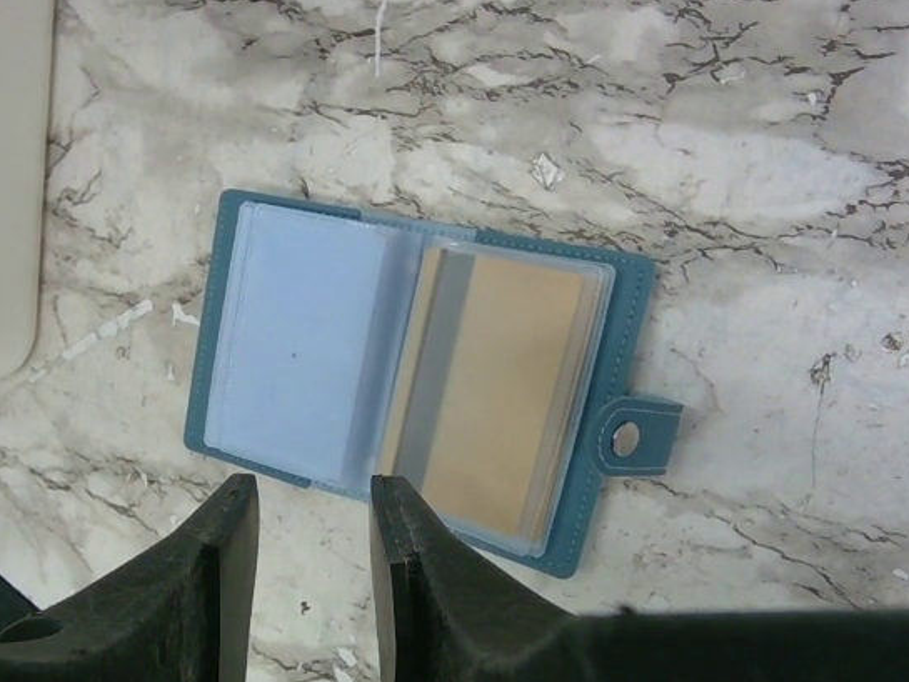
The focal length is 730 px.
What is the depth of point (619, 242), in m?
0.221
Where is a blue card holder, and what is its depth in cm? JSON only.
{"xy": [311, 284], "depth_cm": 25.6}
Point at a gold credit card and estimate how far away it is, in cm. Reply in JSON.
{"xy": [492, 369], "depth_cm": 23.2}
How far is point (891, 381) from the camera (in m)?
0.191
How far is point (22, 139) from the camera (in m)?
0.323
